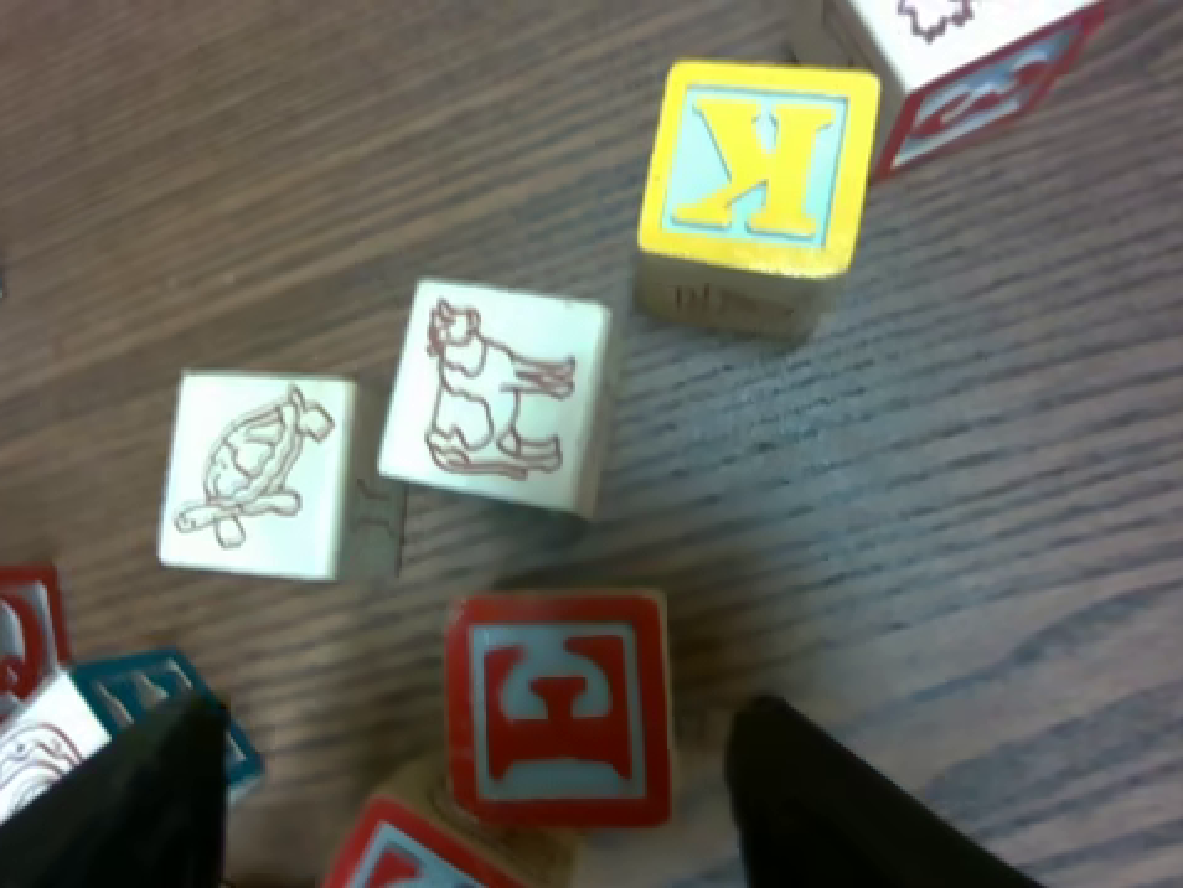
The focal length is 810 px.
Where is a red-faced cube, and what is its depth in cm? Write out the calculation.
Position in the image: (554, 656)
Edges: (554, 594), (562, 825)
Span in the image = sqrt((562 - 554)**2 + (825 - 594)**2) = 231 px
Physical span ~ 3.0 cm
Depth = focal length * physical span / span in the image = 810 * 3.0 / 231 = 10.5 cm
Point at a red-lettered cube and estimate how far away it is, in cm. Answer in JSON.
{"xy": [417, 842], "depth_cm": 10.8}
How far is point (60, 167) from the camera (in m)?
0.176
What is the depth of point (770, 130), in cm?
11.2
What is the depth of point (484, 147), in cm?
15.5
